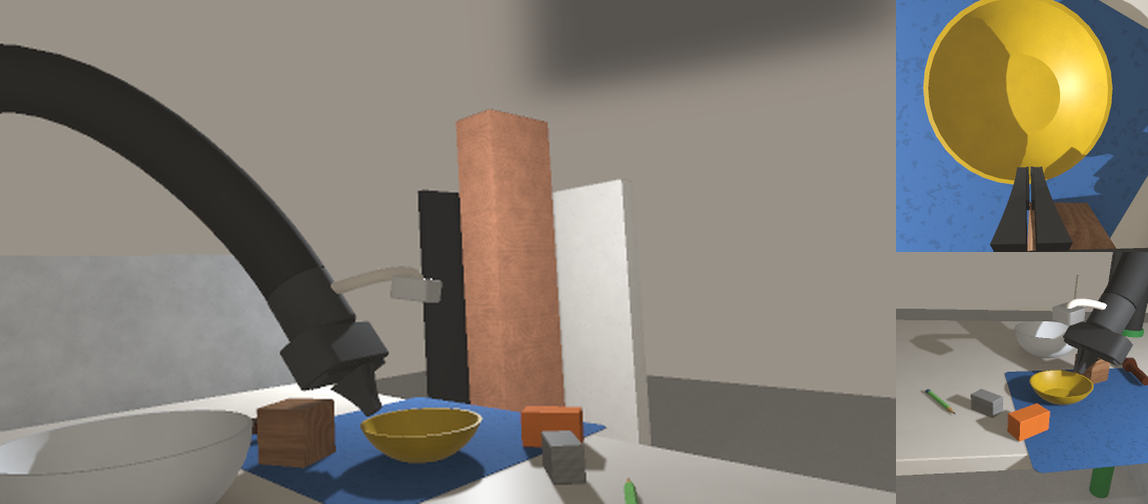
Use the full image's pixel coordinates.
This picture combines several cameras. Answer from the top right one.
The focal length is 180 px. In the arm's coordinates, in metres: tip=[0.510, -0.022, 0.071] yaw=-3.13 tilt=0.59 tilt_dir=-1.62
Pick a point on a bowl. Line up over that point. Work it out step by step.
Bowl: pixel (1017, 88)
Spot straight below the gripper: (1028, 159)
Error right in the image ≈ -0.006 m
Error up in the image ≈ 0.055 m
Image right, in the arm's axes = (cos(yaw), sin(yaw)) = (cos(-3.13), sin(-3.13)) = (-1.000, -0.012)
Image up, in the arm's axes = (-sin(yaw), cos(yaw)) = (0.012, -1.000)
Move = error right × image right + error up × image up = -0.006 × (-1.000, -0.012) + 0.055 × (0.012, -1.000) = (0.007, -0.055) m
Target = tip + move = (0.510, -0.022) + (0.007, -0.055) = (0.517, -0.077) m
Distance to move = √(0.007² + (-0.055)²) = 0.055 m
Lined up before moving (within 0.02 m)? 0.055 ≥ 0.02, so no
